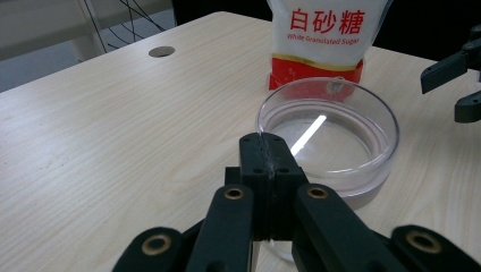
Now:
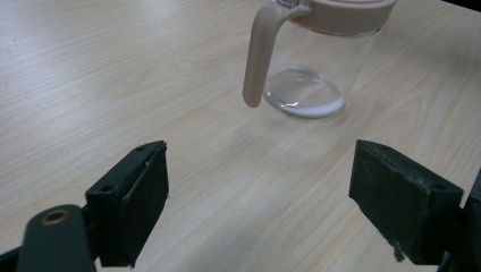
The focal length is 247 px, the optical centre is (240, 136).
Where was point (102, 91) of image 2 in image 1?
[75, 258]
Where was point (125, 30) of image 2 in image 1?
[101, 154]
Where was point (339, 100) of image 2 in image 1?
hidden
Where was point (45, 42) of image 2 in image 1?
[13, 189]
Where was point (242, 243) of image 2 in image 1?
out of view
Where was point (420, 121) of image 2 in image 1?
hidden
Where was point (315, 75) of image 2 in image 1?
hidden
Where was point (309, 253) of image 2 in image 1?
out of view
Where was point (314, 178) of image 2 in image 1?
out of view
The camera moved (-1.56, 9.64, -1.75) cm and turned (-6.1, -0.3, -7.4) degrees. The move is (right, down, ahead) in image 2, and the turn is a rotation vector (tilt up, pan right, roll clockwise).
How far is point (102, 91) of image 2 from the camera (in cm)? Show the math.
Same point in image 1: (75, 258)
Lens distortion: small
Without the rotation = (75, 258) rotated by (6.1, 0.3, 7.4) degrees = (71, 206)
Disparity in y = 206 − 91 = 115 px
Pixels from centre = 206 − 136 = 70 px
Depth = (focal length × move down − pixels from centre × move ahead) / disparity = (247 × 9.64 − 70 × (-1.75)) / 115 = (2381.08 − (-122.5)) / 115 = 2503.58 / 115 = 21.8 cm
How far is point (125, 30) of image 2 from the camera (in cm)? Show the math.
Same point in image 1: (101, 154)
Lens distortion: small
Without the rotation = (101, 154) rotated by (6.1, 0.3, 7.4) degrees = (103, 110)
Disparity in y = 110 − 30 = 80 px
Pixels from centre = 110 − 136 = -26 px
Depth = (focal length × move down − pixels from centre × move ahead) / disparity = (247 × 9.64 − (-26) × (-1.75)) / 80 = (2381.08 − 45.5) / 80 = 2335.58 / 80 = 29.2 cm
